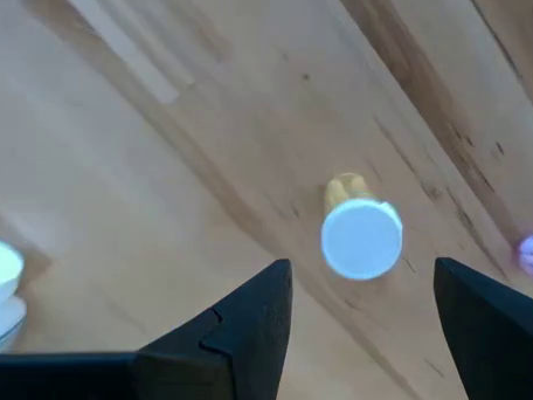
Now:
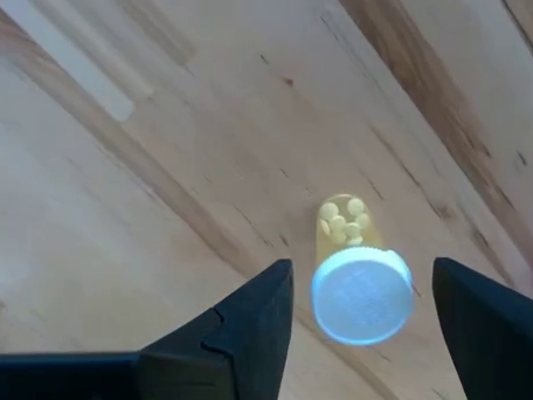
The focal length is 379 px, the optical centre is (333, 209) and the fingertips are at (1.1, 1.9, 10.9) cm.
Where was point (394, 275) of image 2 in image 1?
[389, 221]
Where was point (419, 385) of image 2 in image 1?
[411, 356]
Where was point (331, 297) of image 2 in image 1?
[335, 237]
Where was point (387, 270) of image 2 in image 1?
[381, 218]
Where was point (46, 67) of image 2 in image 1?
[107, 58]
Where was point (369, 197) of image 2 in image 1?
[370, 177]
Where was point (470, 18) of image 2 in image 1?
[456, 30]
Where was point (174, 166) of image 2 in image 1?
[208, 146]
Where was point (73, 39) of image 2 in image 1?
[131, 35]
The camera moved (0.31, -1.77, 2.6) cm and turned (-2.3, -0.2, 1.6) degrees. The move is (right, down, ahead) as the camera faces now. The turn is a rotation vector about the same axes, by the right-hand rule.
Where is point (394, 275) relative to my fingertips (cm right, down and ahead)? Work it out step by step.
In image 1: (389, 221)
Lens distortion: small
Corrected for the turn = (389, 221) rotated by (2.3, 0.2, -1.6) degrees = (390, 204)
Parallax in y = 204 − 275 = -71 px
Pixels from centre = 204 − 209 = -5 px
Depth = (focal length × move down − pixels from centre × move ahead) / parallax = (379 × (-1.77) − (-5) × 2.6) / (-71) = (-670.83 − (-13)) / (-71) = -657.83 / (-71) = 9.3 cm
Right of the camera = (x − centre x) × depth / focal length = (394 − 333) × 9.3 / 379 = 1.5 cm
Down from the camera = (y − centre y) × depth / focal length = (275 − 209) × 9.3 / 379 = 1.6 cm
Offset = (right, down, depth) − fingertips = (1.5, 1.6, 9.3) − (1.1, 1.9, 10.9) = (0.4, -0.3, -1.6) cm
Between the fingers? yes
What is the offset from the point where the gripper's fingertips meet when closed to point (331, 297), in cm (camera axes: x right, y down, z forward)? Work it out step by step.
In image 1: (335, 237)
Lens distortion: small
Corrected for the turn = (335, 237) rotated by (2.3, 0.2, -1.6) degrees = (337, 222)
Parallax in y = 222 − 297 = -75 px
Pixels from centre = 222 − 209 = 13 px
Depth = (focal length × move down − pixels from centre × move ahead) / parallax = (379 × (-1.77) − 13 × 2.6) / (-75) = (-670.83 − 33.8) / (-75) = -704.63 / (-75) = 9.4 cm
Right of the camera = (x − centre x) × depth / focal length = (331 − 333) × 9.4 / 379 = 0.0 cm
Down from the camera = (y − centre y) × depth / focal length = (297 − 209) × 9.4 / 379 = 2.2 cm
Offset = (right, down, depth) − fingertips = (0.0, 2.2, 9.4) − (1.1, 1.9, 10.9) = (-1.1, 0.3, -1.5) cm
Between the fingers? yes
